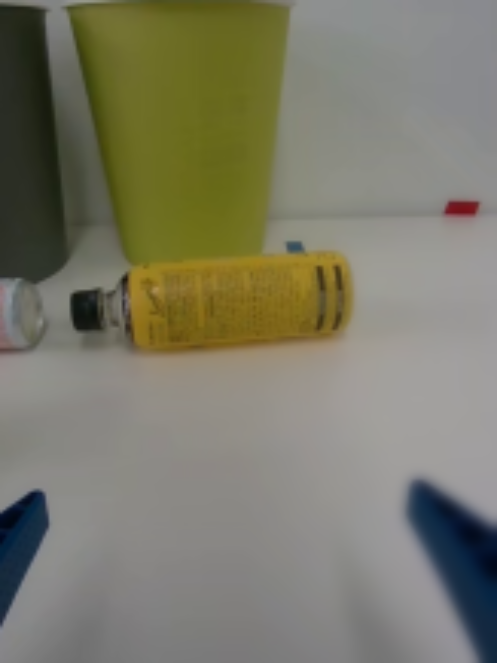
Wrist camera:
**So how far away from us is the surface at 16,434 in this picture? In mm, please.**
292 millimetres

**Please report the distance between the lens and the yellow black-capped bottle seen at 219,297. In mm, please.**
346 millimetres

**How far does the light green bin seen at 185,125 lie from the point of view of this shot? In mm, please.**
418 millimetres

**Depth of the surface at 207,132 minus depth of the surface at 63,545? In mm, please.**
199 millimetres

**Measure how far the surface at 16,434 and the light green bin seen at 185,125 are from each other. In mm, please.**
281 millimetres

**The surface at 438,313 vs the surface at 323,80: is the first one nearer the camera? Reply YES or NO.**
YES

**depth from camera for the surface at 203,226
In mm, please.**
477 millimetres

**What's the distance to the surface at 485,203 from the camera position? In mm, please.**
662 millimetres

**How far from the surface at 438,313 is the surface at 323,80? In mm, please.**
305 millimetres

